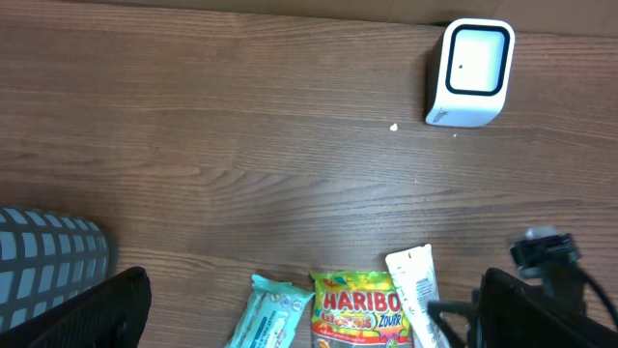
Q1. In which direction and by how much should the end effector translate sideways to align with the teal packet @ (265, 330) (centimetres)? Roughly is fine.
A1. left by 6

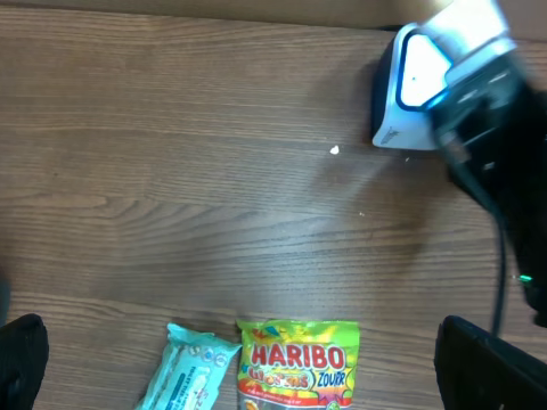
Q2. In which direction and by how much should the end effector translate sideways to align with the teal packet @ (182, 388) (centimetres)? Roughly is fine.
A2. left by 6

